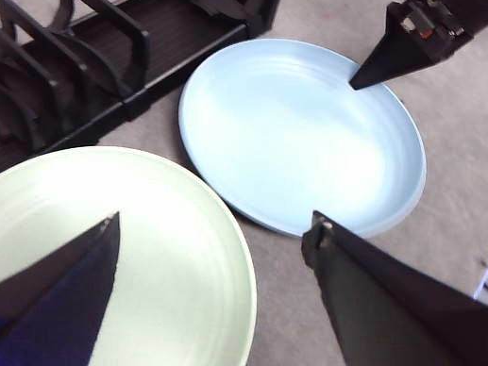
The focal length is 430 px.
Operator: How far in front of the tool tip does the green plate at (182, 307) sit along the gripper's pointing direction, ignoring sideways offset (cm)?
Robot: 11 centimeters.
Operator: How far in front of the tool tip does the blue plate at (289, 143) sit along the gripper's pointing direction, ignoring sideways offset (cm)?
Robot: 23 centimeters.
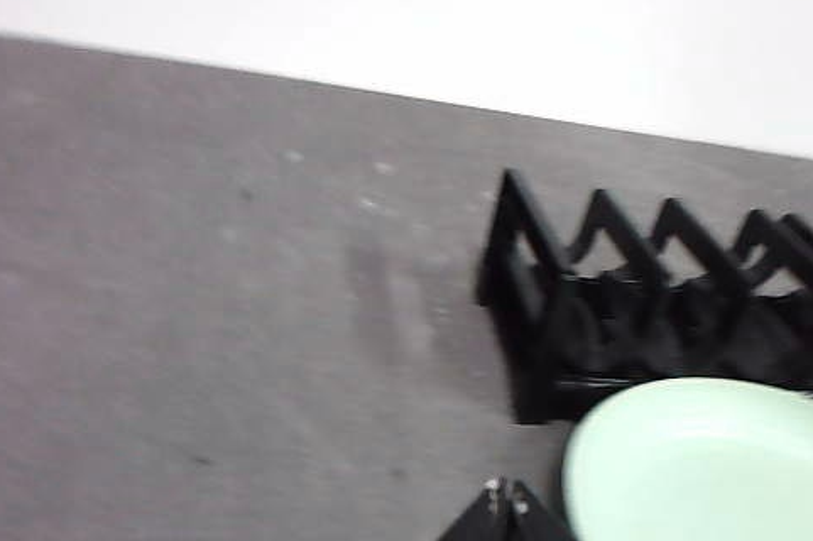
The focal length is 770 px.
Operator: How far in front of the tool tip does the green plate at (781, 524) sit along the gripper's pointing direction, ignoring sideways offset (cm)?
Robot: 17 centimeters.
